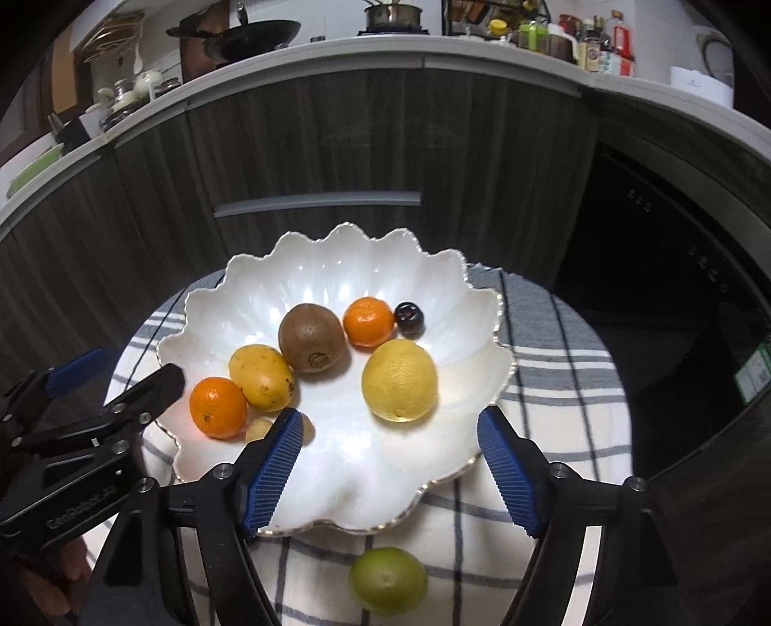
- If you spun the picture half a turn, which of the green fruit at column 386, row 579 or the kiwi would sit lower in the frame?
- The kiwi.
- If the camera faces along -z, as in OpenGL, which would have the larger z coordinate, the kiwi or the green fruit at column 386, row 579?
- The green fruit.
